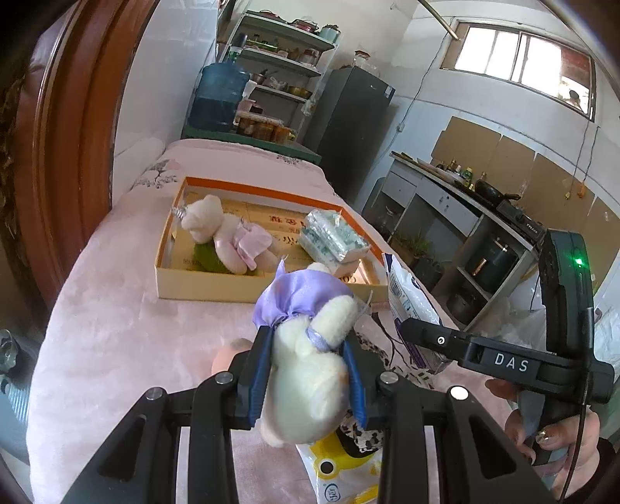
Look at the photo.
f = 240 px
Looking through the camera, point (x=301, y=211) is about 0.431 m away.
Point (x=488, y=353) lies at roughly 0.094 m from the camera.
Of point (x=383, y=111) and point (x=166, y=259), the camera is farther from point (x=383, y=111).
Comparing point (x=169, y=203) with point (x=427, y=148), the object at greater depth is point (x=427, y=148).
